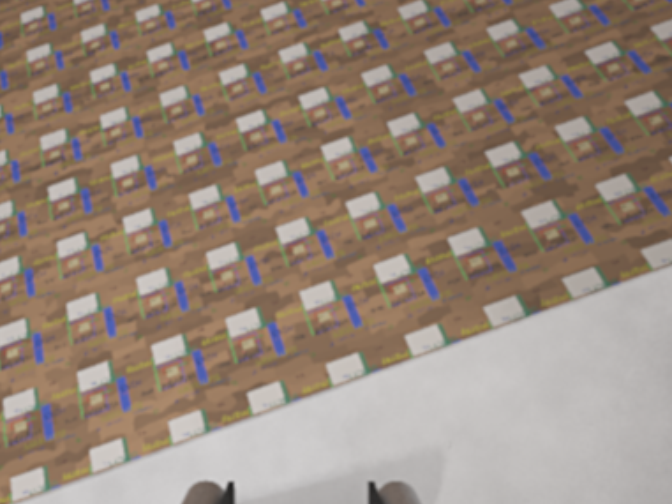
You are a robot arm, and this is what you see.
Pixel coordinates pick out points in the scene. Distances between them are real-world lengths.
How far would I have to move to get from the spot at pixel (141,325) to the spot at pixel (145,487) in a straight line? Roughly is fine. Roughly 33 in
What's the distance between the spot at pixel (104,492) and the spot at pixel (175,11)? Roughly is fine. Roughly 56 in
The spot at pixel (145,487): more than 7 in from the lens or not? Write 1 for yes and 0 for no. 1
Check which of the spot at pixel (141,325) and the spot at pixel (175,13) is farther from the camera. The spot at pixel (175,13)
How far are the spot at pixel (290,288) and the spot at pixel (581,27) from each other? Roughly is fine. Roughly 35 in
